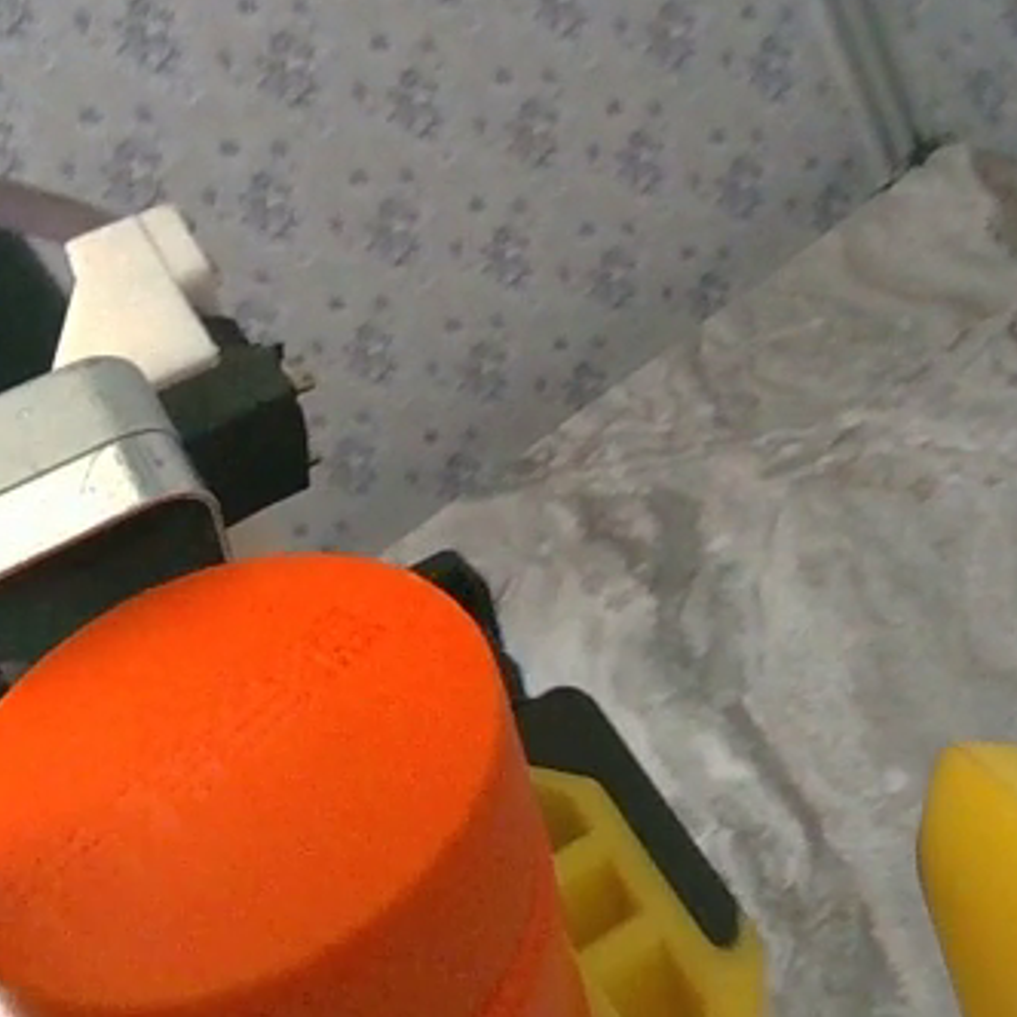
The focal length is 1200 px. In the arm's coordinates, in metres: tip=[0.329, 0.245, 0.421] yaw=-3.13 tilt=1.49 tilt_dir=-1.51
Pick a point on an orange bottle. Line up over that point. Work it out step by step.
Orange bottle: pixel (246, 859)
Where the gripper would land: (425, 809)
Offset right in the picture ≈ -0.011 m
Offset up in the picture ≈ -0.005 m
Picture right, in the arm's axes = (cos(yaw), sin(yaw)) = (cos(-3.13), sin(-3.13)) = (-1.000, -0.012)
Picture up, in the arm's axes = (-sin(yaw), cos(yaw)) = (0.012, -1.000)
Move = offset right · picture right + offset up · picture up = -0.011 · (-1.000, -0.012) + (-0.005) · (0.012, -1.000) = (0.011, 0.005) m
New position = tip + move = (0.329, 0.245) + (0.011, 0.005) = (0.340, 0.250) m
Length of the move = √(0.011² + 0.005²) = 0.012 m
Lined up before the move (within 0.02 m)? 0.012 < 0.02, so yes
